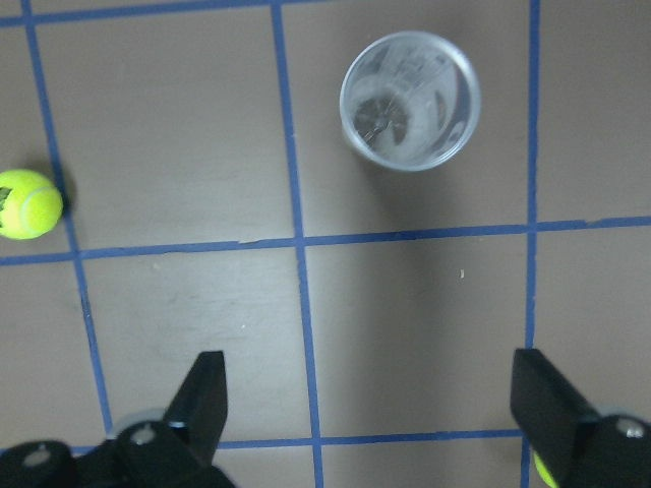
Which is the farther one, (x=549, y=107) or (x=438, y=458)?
(x=438, y=458)

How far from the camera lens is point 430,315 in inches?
19.93

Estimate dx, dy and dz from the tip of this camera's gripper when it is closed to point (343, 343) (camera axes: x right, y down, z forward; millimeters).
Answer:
(-1, 70, 356)

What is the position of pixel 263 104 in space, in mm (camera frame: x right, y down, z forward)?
(-67, -134, 460)

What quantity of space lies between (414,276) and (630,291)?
227mm

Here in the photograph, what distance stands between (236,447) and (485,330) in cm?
31.1

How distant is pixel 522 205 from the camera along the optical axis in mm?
478

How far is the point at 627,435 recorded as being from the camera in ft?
0.311

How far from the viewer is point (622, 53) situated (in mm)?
443

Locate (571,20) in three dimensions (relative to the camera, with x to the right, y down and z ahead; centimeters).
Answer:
(21.9, -20.5, 43.8)

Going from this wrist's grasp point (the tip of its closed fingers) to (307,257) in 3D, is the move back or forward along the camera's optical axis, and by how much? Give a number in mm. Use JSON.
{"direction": "forward", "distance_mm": 335}

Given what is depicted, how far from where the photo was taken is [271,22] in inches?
17.45

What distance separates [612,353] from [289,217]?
377 millimetres

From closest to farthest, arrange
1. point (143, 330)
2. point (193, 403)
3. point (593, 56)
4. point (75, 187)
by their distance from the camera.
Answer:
point (193, 403) < point (593, 56) < point (75, 187) < point (143, 330)

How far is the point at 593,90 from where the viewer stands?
451 millimetres

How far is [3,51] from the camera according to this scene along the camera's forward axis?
1.483 feet

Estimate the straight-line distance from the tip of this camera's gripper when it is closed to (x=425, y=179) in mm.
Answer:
340

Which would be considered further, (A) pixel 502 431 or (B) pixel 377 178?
(A) pixel 502 431

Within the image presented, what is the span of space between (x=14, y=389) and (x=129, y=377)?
135 mm

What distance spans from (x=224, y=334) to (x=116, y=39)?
0.313m

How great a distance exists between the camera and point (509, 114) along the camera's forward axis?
45.8cm

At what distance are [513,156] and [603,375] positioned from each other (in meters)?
0.265

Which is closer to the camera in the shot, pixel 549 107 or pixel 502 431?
pixel 549 107

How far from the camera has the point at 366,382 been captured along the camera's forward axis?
1.724ft

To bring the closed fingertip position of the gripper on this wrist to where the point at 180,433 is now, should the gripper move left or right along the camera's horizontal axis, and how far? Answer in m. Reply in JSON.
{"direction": "left", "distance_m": 0.046}

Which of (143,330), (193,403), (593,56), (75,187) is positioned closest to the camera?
(193,403)

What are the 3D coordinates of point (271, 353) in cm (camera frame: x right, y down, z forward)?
(-6.8, 12.1, 51.9)
